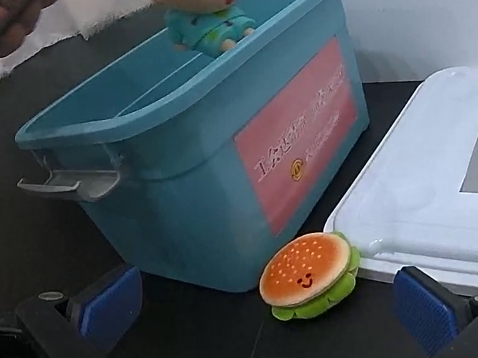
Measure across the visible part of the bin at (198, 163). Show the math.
Physical size ≈ 26.3 cm
Edges: (100, 229), (355, 60)
Size in pixels = √((355 - 100)² + (229 - 60)²) = 306 px
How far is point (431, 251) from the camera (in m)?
0.27
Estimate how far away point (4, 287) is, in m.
0.33
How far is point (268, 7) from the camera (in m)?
0.46
